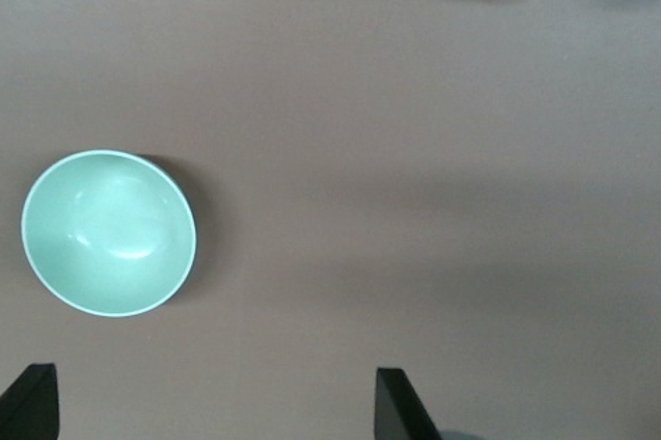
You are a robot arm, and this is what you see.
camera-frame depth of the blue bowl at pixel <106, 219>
46 cm
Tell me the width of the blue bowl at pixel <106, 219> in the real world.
13 cm
